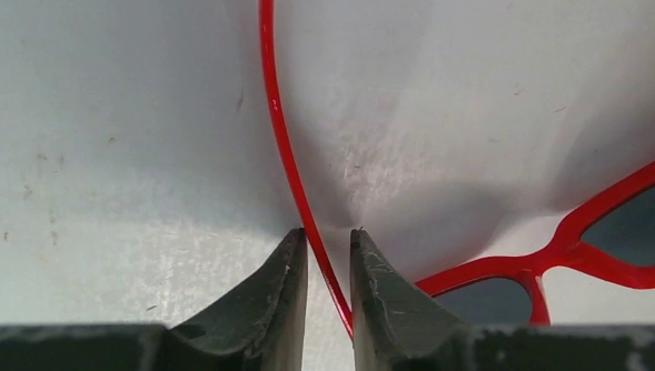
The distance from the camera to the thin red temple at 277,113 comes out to 12.4 cm.
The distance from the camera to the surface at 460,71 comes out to 13.3 cm.
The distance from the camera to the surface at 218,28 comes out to 10.8 cm.
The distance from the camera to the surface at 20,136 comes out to 11.0 cm.
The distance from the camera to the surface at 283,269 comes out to 10.8 cm.
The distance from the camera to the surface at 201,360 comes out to 4.1 cm.
